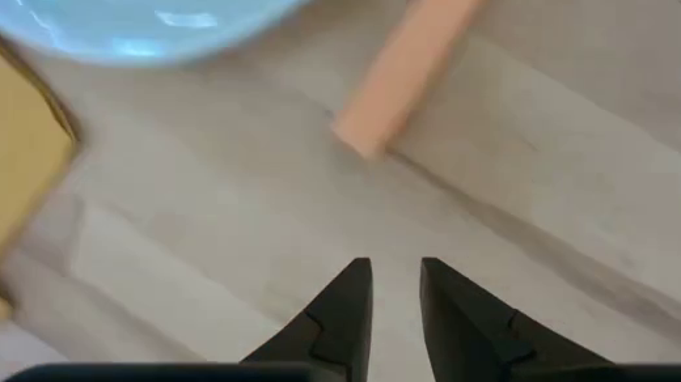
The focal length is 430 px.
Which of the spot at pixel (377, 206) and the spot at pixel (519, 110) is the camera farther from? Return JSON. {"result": "spot at pixel (377, 206)"}
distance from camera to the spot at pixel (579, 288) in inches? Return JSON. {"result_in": 5.7}
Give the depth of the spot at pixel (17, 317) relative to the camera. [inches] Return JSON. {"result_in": 8.9}
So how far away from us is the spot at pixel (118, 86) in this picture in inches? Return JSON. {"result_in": 6.9}
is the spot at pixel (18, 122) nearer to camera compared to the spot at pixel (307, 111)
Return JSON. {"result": false}
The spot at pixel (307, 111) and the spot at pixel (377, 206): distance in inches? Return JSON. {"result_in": 1.7}
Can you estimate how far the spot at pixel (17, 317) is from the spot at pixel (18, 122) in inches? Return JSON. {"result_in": 4.2}
